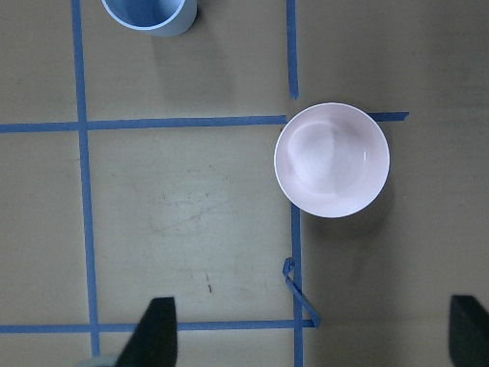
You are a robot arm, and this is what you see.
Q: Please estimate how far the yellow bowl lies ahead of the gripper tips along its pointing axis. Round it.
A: Not in this picture
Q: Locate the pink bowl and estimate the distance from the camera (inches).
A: <332, 158>, 20 inches
